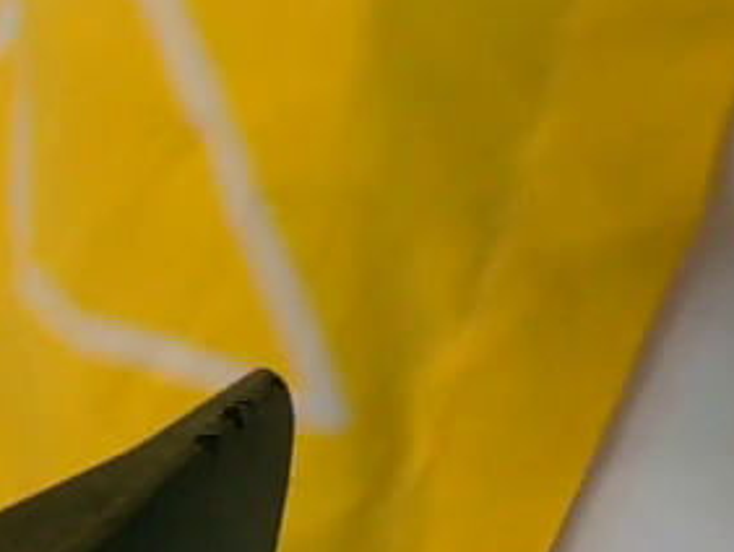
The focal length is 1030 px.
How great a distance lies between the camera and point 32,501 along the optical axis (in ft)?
0.335

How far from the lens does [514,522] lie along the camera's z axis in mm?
264

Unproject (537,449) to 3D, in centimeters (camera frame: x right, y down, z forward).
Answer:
(4.3, 4.3, 25.3)

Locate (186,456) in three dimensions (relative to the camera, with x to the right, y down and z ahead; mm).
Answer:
(-18, 19, 112)

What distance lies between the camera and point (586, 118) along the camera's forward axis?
0.215 m

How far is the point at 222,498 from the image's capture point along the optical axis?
0.393 feet

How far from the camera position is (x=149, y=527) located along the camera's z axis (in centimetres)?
10.0

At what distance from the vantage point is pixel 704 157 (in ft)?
0.705

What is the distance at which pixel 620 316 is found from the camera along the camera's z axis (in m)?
0.236

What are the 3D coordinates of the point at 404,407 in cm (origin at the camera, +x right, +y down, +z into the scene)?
(1.0, 3.1, 24.9)

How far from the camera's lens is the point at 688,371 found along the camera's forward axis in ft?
0.779

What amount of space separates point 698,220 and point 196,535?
0.492 ft

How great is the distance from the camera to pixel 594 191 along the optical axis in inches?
8.74
